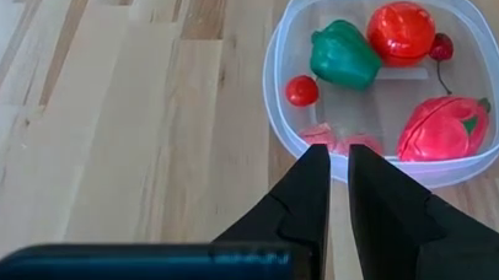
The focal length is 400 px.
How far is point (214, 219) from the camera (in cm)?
27.7
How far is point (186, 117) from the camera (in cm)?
32.0
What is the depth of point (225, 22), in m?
0.373
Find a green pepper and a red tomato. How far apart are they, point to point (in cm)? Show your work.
Green pepper: at (345, 62), depth: about 30.4 cm
Red tomato: at (301, 91), depth: about 31.6 cm
Gap across the image: about 4.1 cm
Depth gap = 31.6 - 30.4 = 1.2 cm
Straight-line distance = sqrt(gap across the image^2 + depth gap^2) = sqrt(4.1^2 + 1.2^2) = 4.3 cm
